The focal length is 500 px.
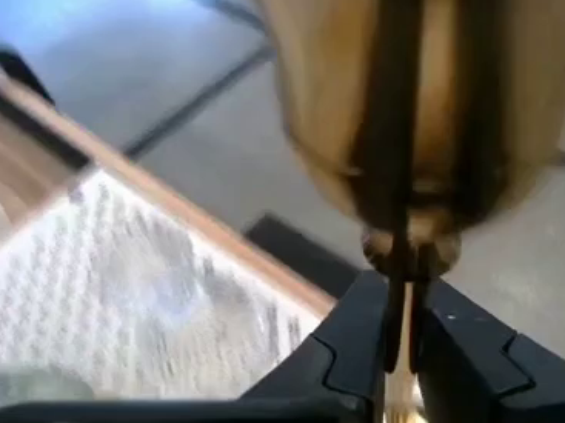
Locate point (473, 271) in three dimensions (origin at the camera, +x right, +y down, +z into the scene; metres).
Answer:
(0.526, 0.165, 1.315)

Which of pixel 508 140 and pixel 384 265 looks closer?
pixel 508 140

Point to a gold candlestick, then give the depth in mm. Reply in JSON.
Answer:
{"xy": [410, 79], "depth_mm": 63}

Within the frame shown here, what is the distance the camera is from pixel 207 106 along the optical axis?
6.117 ft

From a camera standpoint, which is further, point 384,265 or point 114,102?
point 114,102

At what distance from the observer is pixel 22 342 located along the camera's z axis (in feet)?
0.93

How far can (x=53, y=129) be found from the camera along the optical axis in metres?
0.57

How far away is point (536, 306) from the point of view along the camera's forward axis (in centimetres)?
122.4

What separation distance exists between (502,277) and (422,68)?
1371 millimetres

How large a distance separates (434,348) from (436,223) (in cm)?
2.3

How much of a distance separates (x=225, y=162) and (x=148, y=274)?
1.41m

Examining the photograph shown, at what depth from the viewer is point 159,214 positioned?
12.66 inches

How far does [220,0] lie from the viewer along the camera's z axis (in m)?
2.26

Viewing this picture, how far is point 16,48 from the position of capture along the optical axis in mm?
2244

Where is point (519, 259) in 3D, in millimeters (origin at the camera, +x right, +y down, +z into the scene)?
(660, 133, 1311)

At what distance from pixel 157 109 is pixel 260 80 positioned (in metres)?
0.39

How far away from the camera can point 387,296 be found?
8.9cm

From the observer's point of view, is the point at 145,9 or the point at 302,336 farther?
the point at 145,9
